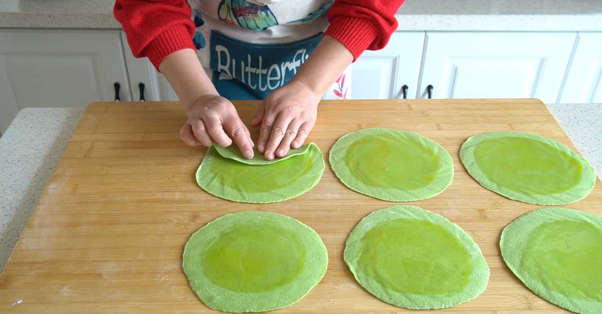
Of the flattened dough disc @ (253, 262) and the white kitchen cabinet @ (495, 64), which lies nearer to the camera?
The flattened dough disc
